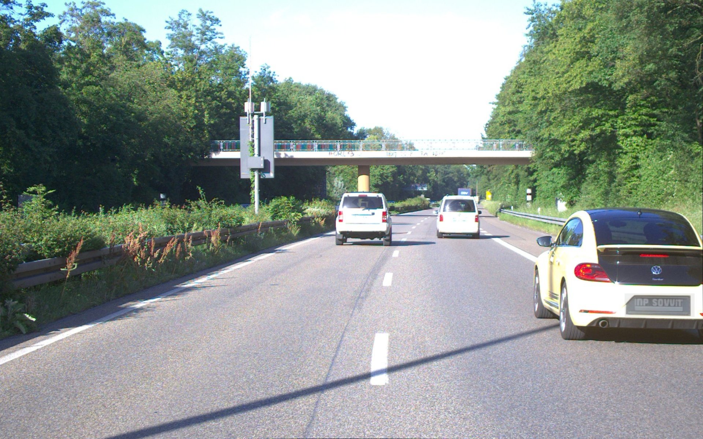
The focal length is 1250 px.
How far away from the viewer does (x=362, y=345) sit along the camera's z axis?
520 inches

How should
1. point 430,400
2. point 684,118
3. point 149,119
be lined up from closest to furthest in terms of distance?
point 430,400 → point 684,118 → point 149,119

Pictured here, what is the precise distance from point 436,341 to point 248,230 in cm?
2268

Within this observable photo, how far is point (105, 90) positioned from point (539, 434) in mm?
69967

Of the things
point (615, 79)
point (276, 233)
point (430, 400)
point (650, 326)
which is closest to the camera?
point (430, 400)

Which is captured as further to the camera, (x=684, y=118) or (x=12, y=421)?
(x=684, y=118)

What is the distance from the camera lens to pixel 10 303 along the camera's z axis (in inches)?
552

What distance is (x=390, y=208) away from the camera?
4043 cm

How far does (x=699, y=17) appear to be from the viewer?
41172mm

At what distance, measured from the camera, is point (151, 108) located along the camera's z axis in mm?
78172

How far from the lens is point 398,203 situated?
41.4 metres

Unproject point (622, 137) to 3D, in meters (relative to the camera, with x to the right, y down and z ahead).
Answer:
(13.01, -3.67, 59.79)

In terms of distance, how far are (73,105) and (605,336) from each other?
2116 inches

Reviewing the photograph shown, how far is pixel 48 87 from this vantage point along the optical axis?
61.7 meters

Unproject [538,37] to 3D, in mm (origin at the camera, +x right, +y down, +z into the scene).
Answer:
(9916, -9235, 65563)

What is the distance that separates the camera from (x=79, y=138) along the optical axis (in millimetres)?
63751

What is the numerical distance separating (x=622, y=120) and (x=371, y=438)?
166 ft

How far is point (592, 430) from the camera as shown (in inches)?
335

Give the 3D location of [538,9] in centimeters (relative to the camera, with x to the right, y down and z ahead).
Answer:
(1007, -1083, 6657)

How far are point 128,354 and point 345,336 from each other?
115 inches

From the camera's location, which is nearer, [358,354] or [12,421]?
[12,421]

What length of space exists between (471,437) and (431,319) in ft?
25.5

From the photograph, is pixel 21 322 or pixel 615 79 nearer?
pixel 21 322
